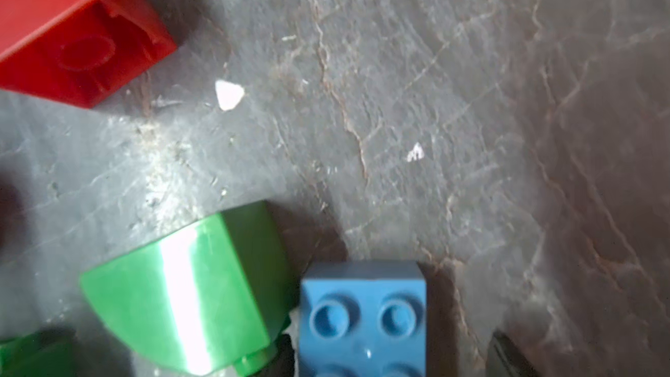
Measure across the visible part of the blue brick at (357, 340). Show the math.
Actual size ≈ 3.1 cm
Opposite edges: (298, 340), (426, 340)
Size in pixels = 426 - 298 = 128 px
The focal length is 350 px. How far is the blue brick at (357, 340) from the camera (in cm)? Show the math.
Distance = focal length · actual size / size in pixels = 350 · 3.1 / 128 = 8.5 cm
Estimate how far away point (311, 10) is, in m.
0.11
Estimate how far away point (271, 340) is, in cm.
7.5
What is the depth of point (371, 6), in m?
0.11
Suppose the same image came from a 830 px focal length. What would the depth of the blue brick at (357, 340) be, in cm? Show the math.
Distance = focal length · actual size / size in pixels = 830 · 3.1 / 128 = 20.1 cm
